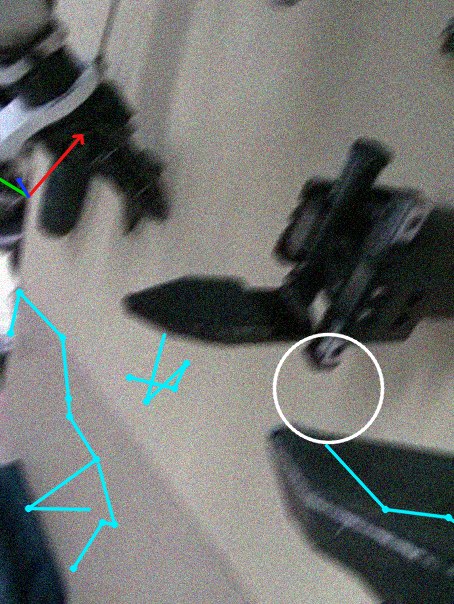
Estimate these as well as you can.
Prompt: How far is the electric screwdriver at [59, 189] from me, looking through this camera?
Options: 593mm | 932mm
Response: 593mm

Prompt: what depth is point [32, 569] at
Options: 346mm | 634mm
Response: 634mm

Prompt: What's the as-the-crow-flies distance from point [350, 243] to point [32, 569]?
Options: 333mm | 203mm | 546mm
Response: 546mm

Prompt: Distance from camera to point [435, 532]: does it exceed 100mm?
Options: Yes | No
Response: No

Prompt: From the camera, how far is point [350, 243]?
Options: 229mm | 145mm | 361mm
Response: 229mm

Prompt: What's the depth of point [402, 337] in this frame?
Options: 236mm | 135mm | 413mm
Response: 236mm

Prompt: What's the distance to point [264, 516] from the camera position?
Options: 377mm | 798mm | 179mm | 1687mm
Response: 377mm

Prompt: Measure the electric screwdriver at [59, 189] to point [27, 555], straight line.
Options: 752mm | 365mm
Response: 365mm

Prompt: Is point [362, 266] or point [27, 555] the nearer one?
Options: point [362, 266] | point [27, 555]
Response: point [362, 266]

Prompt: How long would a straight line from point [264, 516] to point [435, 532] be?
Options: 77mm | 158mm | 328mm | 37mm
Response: 328mm

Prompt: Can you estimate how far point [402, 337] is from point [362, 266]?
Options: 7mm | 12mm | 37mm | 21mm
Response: 37mm

